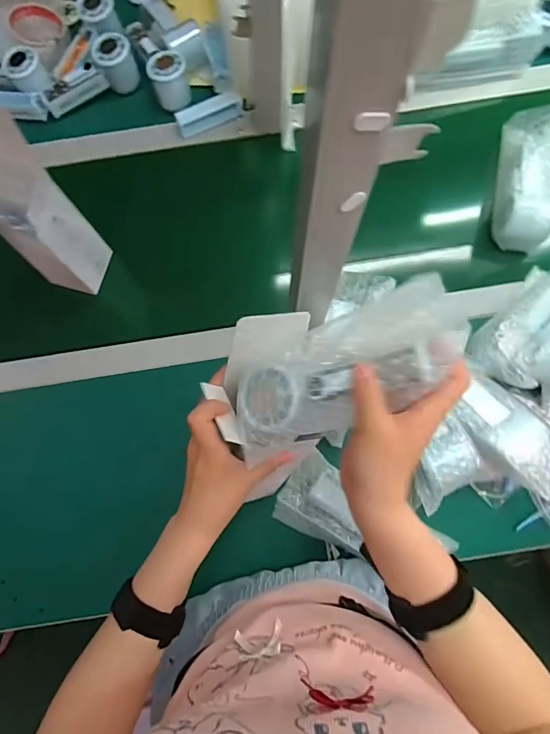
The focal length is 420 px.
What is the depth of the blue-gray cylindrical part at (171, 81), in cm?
62.7
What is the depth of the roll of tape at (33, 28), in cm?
66.1
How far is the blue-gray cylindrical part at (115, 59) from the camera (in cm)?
64.7
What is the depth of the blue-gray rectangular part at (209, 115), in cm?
62.9
